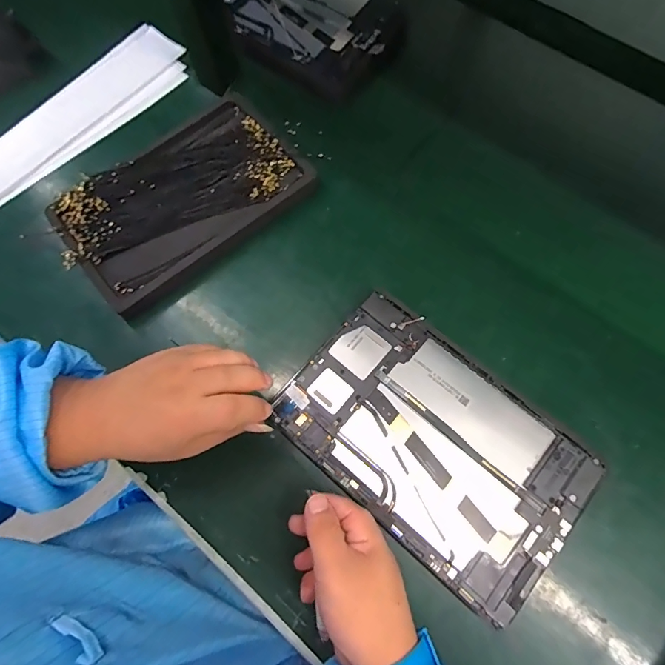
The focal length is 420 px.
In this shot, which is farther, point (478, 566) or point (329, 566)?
point (478, 566)

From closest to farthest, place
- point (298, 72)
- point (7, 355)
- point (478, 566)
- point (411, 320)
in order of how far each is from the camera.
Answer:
point (7, 355)
point (478, 566)
point (411, 320)
point (298, 72)

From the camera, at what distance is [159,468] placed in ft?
1.215

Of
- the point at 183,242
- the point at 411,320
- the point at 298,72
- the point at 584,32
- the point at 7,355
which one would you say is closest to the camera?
the point at 7,355

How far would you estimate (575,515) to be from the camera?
318 mm

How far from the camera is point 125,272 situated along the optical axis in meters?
0.425

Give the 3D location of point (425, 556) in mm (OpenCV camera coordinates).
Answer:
(71, 170, 315)

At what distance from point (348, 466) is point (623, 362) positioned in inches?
11.34

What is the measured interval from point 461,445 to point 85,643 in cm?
27.2

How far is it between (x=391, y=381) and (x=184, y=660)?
0.768 ft

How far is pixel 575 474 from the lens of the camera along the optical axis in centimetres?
32.6

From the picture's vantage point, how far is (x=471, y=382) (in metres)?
0.367

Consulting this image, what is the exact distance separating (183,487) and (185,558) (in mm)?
70

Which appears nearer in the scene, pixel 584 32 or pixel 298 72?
pixel 298 72

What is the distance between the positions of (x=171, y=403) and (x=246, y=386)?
4.8 centimetres

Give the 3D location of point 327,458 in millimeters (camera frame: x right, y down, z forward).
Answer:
(-4, 103, 342)

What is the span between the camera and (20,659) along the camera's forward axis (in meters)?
0.198

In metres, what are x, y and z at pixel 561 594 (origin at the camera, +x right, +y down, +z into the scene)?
(0.181, 0.207, 0.326)

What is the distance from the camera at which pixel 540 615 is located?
12.62 inches

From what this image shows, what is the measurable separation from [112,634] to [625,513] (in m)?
0.383

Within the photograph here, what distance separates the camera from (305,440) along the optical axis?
349 millimetres

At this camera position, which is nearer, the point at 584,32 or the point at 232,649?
the point at 232,649

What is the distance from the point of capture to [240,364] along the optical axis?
295mm
